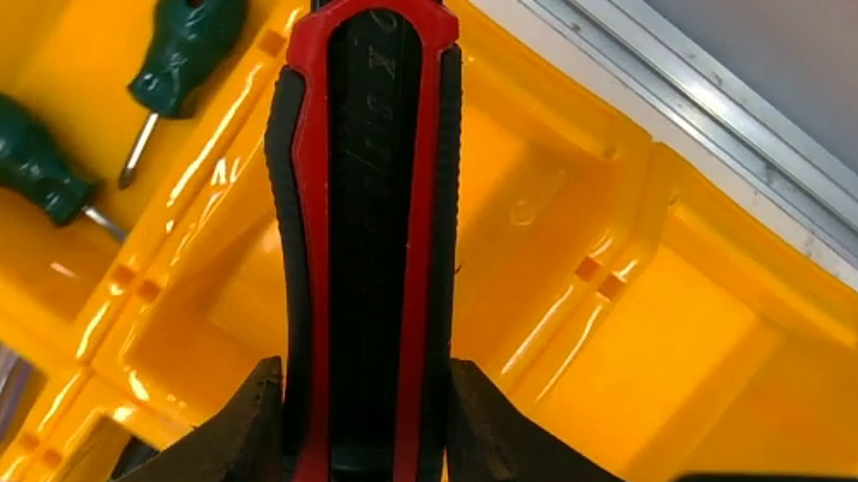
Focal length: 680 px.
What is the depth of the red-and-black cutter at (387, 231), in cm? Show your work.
Real size ≈ 3.1 cm
Opposite edges: (278, 231), (455, 231)
Size in the image = 455 - 278 = 177 px
Depth = focal length * real size / size in the image = 680 * 3.1 / 177 = 11.9 cm
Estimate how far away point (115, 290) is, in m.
0.219
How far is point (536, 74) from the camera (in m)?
0.239
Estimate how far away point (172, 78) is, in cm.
25.6
